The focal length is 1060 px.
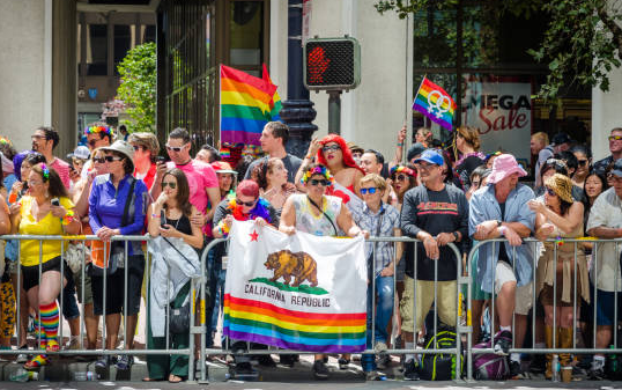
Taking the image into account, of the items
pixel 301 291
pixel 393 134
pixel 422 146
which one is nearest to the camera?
pixel 301 291

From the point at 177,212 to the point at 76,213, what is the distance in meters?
1.15

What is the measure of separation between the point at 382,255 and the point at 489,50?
30.8 ft

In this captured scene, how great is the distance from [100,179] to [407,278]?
3025 millimetres

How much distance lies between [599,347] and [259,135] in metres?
5.02

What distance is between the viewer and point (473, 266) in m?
9.98

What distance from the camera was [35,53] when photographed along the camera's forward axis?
19665 mm

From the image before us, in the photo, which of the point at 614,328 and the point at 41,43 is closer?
the point at 614,328

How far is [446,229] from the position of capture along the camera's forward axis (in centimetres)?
976

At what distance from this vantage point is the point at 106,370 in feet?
31.4

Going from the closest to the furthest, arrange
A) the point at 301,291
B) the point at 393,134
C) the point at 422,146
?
the point at 301,291
the point at 422,146
the point at 393,134

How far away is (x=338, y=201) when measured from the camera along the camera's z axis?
976 centimetres

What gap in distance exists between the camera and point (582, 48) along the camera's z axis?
1456cm

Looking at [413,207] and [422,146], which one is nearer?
[413,207]

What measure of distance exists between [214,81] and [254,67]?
156 centimetres

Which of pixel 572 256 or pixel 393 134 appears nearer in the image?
pixel 572 256

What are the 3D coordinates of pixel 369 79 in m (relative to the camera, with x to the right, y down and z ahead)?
(0.97, -1.93, 17.59)

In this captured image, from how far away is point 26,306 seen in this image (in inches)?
398

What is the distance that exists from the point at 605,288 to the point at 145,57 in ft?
160

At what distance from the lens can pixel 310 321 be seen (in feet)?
31.0

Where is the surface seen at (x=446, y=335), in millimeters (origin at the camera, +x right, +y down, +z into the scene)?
(1251, 1288, 9697)

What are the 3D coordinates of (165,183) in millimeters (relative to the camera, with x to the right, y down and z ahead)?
(-1310, -104, 9544)

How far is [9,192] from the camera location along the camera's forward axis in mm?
11405
